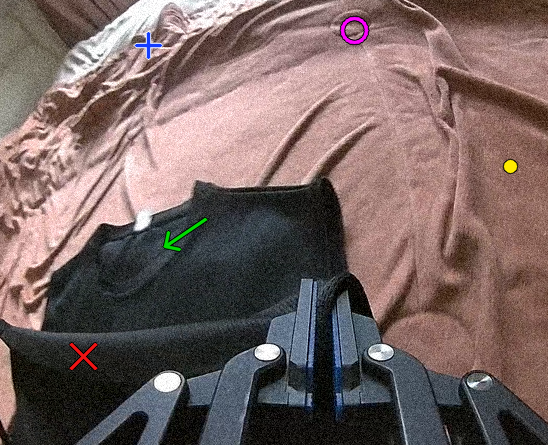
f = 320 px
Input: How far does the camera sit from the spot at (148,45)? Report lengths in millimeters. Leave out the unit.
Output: 661
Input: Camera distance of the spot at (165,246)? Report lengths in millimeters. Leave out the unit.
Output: 295
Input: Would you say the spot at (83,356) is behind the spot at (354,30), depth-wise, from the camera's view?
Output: no
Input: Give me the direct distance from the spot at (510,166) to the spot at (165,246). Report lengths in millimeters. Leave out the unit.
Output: 286
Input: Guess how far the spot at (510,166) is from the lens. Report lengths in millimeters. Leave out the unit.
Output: 171
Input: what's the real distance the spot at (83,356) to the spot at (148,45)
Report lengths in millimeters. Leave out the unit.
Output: 730
